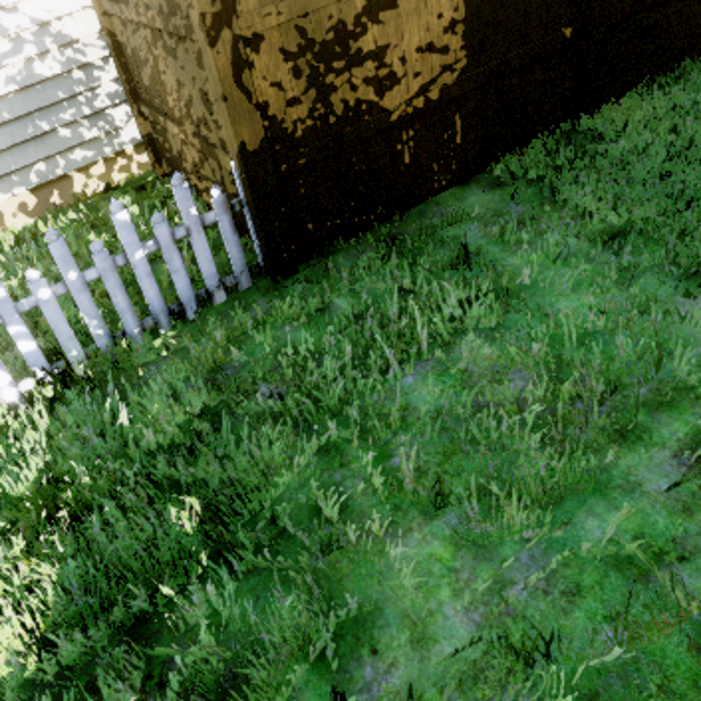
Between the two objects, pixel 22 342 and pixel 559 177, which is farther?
pixel 559 177

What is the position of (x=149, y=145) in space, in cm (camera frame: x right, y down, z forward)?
(-220, -224, 646)

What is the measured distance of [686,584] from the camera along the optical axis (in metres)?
2.95

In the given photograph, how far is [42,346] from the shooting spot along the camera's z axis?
465cm

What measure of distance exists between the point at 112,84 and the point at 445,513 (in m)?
5.52

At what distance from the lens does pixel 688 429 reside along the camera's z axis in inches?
137

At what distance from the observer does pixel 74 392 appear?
156 inches

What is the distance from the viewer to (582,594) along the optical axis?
2.96 meters

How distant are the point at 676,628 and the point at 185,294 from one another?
133 inches

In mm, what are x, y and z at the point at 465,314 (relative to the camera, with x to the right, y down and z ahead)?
(715, -262, 4330)

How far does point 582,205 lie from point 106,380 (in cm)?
365

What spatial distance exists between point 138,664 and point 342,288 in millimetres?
2752

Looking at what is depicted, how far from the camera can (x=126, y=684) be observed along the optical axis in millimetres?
2776

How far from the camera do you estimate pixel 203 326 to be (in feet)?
15.1

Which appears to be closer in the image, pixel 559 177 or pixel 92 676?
pixel 92 676

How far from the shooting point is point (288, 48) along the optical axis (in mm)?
4029

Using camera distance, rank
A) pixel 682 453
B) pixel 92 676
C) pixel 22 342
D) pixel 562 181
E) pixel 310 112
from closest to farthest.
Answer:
pixel 92 676 → pixel 682 453 → pixel 22 342 → pixel 310 112 → pixel 562 181

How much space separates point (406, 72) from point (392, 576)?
3.50m

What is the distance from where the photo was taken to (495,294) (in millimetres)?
4436

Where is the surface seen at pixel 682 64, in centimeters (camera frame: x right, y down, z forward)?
(315, -281, 645)

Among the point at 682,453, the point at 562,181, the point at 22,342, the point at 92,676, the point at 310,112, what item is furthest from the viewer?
the point at 562,181

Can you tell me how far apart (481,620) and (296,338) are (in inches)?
82.8

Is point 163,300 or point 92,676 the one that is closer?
point 92,676
